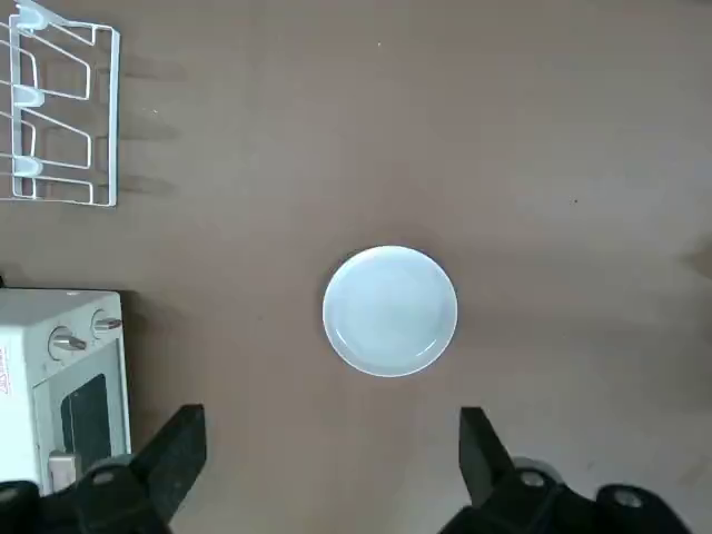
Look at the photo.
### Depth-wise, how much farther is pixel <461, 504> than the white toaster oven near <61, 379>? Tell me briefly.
Roughly 19.4 cm farther from the camera.

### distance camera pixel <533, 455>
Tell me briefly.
64.6 cm.

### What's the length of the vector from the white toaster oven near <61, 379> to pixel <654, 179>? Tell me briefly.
Straight line: 77.5 cm.

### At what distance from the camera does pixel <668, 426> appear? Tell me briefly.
Maybe 63.8 cm.

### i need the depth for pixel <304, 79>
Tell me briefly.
Around 56.4 cm.

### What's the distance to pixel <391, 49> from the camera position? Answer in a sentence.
It's 55.8 cm away.

